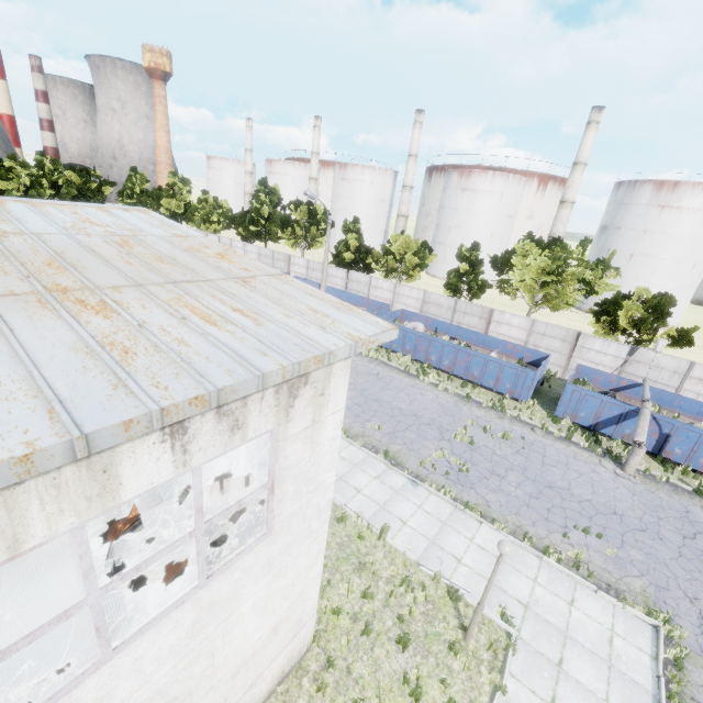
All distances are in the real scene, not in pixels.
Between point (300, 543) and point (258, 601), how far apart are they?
3.43 ft

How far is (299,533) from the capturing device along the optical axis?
6.08 metres

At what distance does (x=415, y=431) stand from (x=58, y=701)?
15.1 metres

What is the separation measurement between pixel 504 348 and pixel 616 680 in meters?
19.3

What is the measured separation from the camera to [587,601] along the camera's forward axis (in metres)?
10.3

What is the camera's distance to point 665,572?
38.1 feet

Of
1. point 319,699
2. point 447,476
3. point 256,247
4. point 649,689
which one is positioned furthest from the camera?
point 256,247

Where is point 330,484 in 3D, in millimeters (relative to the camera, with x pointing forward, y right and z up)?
(6379, -389, -2422)

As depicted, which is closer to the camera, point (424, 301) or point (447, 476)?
point (447, 476)

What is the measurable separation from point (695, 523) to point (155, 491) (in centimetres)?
1970

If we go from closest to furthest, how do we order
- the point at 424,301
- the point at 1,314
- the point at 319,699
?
1. the point at 1,314
2. the point at 319,699
3. the point at 424,301

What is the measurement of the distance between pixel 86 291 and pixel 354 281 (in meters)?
32.4

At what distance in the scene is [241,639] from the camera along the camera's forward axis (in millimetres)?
5746

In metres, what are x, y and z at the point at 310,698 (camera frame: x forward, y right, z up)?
(7.55, -0.88, -7.44)

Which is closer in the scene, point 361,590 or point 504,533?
point 361,590

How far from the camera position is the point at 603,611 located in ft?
33.2

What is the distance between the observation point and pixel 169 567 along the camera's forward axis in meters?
7.84

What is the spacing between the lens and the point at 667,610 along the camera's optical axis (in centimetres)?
989

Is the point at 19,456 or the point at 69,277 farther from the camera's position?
the point at 69,277

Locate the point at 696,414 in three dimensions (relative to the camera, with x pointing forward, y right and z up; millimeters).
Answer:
(19656, 19318, -3532)

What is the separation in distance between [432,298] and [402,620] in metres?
25.3

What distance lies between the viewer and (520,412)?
20.5 m

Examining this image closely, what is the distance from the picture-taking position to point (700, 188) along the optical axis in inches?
1572
